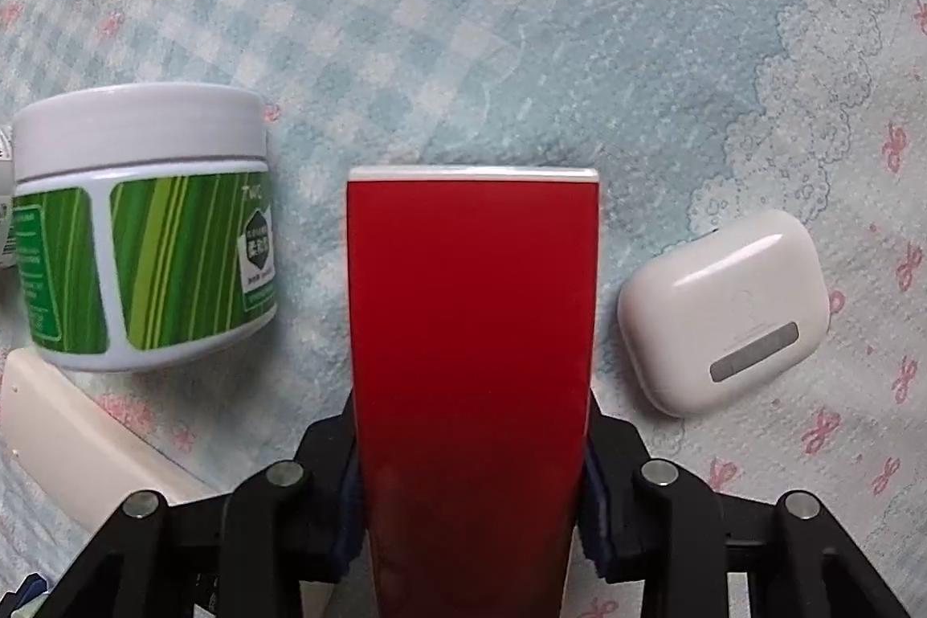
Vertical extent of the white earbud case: 0.6in
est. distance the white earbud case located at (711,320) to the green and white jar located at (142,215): 4.9in
